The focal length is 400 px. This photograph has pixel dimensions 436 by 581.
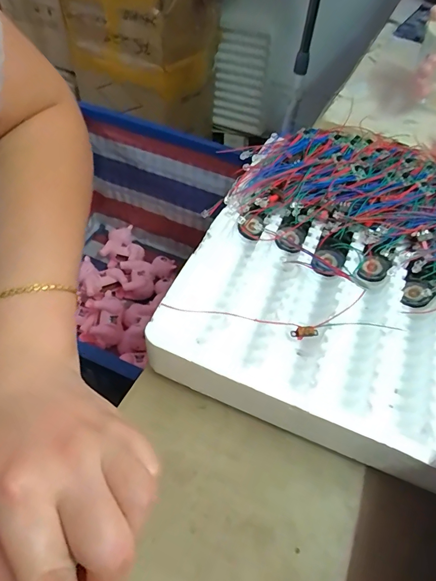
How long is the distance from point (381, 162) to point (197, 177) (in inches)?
29.67

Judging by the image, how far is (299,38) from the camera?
1.228 meters

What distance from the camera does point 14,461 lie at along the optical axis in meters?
0.157

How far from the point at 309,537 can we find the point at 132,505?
10.9cm

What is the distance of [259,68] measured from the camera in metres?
1.480

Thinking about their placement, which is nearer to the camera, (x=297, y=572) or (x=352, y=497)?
(x=297, y=572)

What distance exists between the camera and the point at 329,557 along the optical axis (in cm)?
21.0

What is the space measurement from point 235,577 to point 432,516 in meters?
0.115

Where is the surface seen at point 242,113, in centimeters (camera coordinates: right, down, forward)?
(10.1, -71.8, 160.9)

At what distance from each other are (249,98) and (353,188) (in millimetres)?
1421

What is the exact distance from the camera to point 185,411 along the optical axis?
25.4cm

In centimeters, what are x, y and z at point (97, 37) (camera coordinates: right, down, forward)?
(-39.1, -82.4, 128.8)

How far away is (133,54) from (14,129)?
1153mm

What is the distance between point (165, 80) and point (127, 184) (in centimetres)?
34.6

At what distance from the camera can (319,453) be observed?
0.240 meters

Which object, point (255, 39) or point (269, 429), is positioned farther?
point (255, 39)

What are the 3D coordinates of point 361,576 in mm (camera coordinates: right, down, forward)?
(75, 150, 207)

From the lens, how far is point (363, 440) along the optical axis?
210 millimetres

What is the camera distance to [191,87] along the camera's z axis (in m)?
1.351

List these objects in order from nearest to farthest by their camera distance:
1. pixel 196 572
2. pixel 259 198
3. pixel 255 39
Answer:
pixel 196 572 → pixel 259 198 → pixel 255 39

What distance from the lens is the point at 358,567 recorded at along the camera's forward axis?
0.209 m

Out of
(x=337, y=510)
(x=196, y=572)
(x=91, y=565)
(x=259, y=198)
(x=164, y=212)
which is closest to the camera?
(x=91, y=565)

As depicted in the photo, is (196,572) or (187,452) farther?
(187,452)
